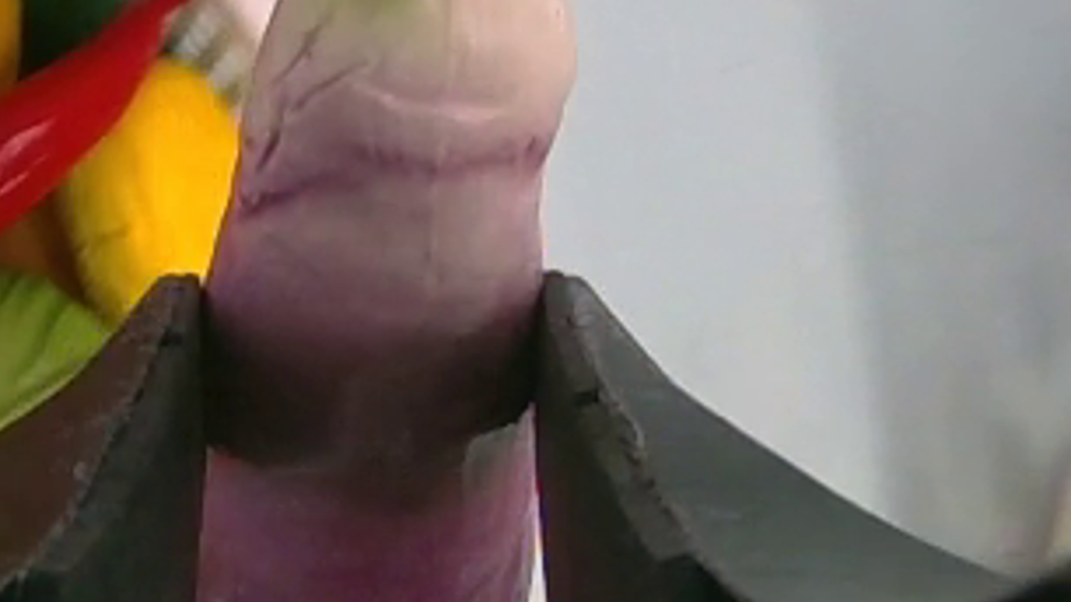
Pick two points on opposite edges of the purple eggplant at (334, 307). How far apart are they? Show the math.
Real size: about 3.3 cm
Endpoints: (203, 297), (535, 323)
Size in pixels = sqrt((535 - 203)^2 + (323 - 297)^2) = 333 px
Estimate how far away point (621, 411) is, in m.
0.10
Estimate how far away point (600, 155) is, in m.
0.40
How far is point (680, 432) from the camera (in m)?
0.10
